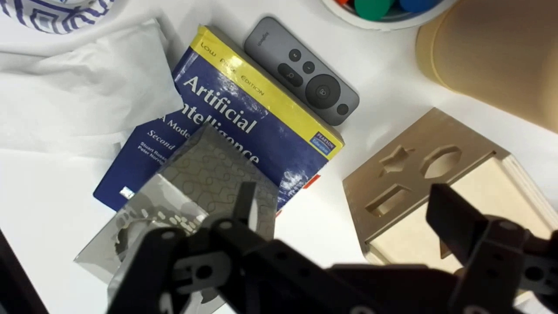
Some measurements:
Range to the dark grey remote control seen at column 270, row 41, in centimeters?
The camera is 34 cm from the dark grey remote control seen at column 270, row 41.
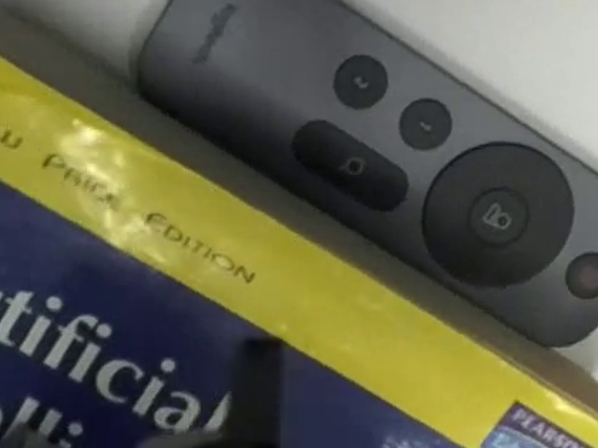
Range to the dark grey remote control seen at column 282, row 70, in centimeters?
The camera is 26 cm from the dark grey remote control seen at column 282, row 70.
